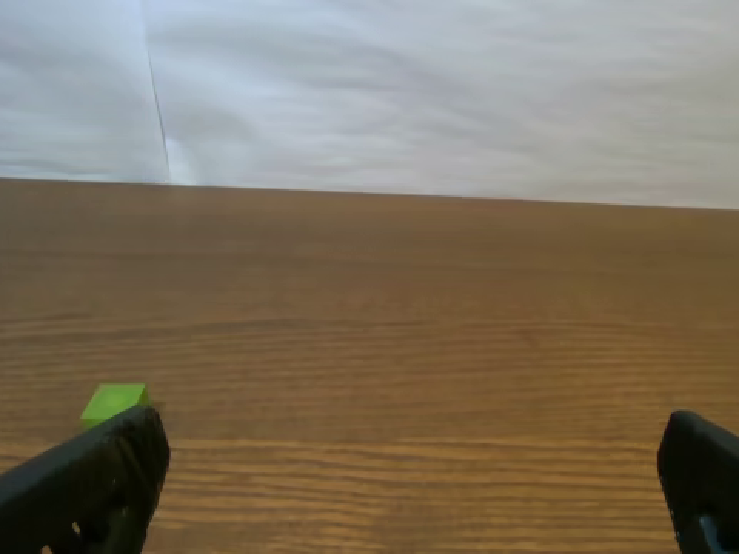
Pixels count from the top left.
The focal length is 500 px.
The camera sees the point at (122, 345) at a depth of 38.0 cm.
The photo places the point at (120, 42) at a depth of 54.5 cm.
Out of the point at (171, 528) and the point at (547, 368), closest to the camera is the point at (171, 528).
